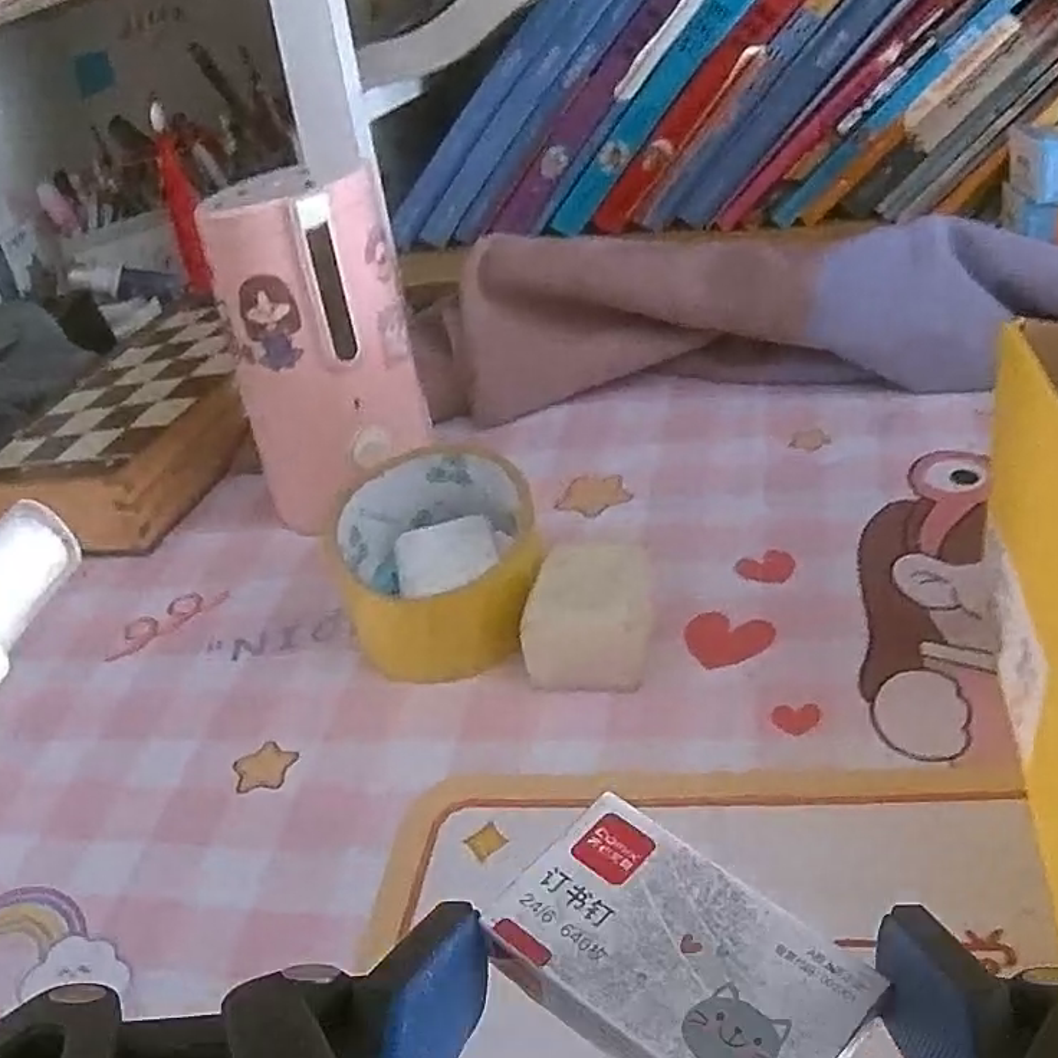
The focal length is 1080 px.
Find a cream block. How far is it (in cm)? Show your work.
Location: (587, 618)
Endpoints: (522, 613), (656, 613)
Apparent size = 656 - 522 = 134 px
True size ≈ 4.8 cm
Depth = focal length · true size / apparent size = 1080 · 4.8 / 134 = 38.7 cm
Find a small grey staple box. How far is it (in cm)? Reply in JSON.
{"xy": [684, 975], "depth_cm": 13.6}
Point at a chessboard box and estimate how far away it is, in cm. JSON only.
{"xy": [117, 443], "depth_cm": 49.7}
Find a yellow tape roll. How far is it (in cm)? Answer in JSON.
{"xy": [433, 565], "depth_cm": 41.3}
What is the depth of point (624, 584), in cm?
38.7
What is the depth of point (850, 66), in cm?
58.7
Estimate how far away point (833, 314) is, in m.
0.528
